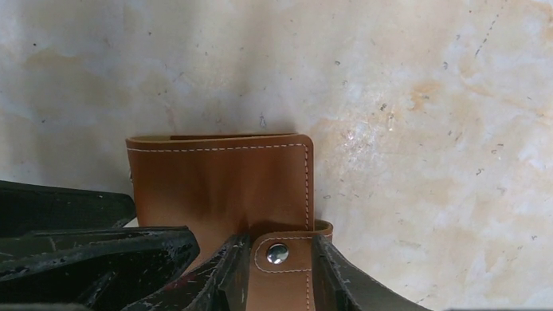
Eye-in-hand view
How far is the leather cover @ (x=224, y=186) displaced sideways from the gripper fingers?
About 2.1 cm to the left.
